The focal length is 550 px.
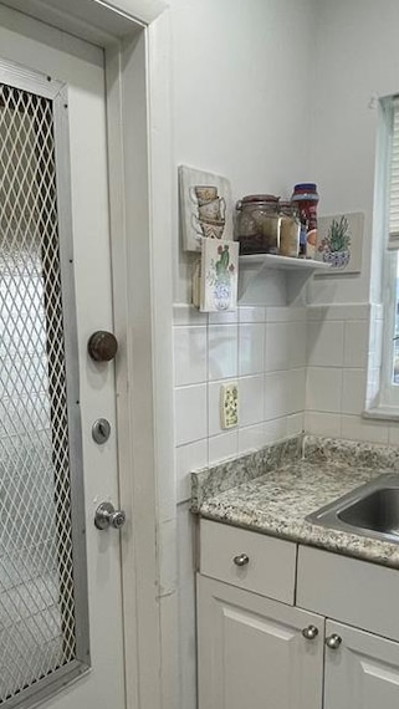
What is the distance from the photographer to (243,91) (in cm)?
161

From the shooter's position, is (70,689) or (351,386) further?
(351,386)

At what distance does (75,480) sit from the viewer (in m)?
1.23

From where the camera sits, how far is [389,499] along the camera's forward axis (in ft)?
5.38

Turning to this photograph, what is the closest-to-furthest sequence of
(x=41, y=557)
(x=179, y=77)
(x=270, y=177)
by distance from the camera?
1. (x=41, y=557)
2. (x=179, y=77)
3. (x=270, y=177)

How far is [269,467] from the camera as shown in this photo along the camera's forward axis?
1.74 metres

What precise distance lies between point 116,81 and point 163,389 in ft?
2.31

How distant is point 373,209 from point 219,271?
0.66 m

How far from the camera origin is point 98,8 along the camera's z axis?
117 centimetres

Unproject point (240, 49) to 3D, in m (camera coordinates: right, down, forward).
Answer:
(0.09, -0.79, 1.60)

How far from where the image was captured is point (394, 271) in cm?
189

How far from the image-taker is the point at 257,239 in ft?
5.03

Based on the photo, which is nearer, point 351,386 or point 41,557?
point 41,557

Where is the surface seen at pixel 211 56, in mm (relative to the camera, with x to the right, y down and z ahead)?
(17, -731, 1498)

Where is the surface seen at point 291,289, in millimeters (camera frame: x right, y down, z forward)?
(282, -194, 1868)

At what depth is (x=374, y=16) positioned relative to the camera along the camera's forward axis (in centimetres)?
183

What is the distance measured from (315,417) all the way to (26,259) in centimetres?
119

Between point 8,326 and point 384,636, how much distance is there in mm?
1034

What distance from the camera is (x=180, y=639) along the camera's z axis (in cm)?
143

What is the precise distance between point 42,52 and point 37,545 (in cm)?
105

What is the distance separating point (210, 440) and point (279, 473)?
36cm

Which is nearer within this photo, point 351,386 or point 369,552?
point 369,552

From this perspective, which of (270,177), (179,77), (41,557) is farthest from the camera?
(270,177)
